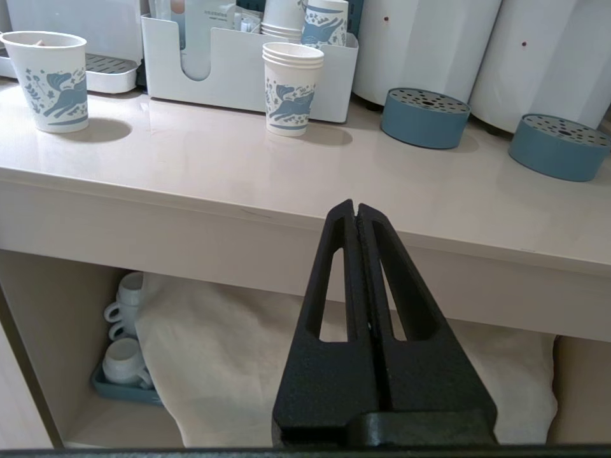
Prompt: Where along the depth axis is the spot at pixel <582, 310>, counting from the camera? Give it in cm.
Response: Close to 40.8 cm.

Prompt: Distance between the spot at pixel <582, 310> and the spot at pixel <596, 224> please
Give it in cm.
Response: Straight line: 9.8 cm.

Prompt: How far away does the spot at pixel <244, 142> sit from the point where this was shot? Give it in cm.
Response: About 49.9 cm.

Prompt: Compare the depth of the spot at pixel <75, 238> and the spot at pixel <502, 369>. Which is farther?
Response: The more distant is the spot at pixel <502, 369>.

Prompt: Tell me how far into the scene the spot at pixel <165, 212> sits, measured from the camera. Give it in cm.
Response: That's 39.1 cm.

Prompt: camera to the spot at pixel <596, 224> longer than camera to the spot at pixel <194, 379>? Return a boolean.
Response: False

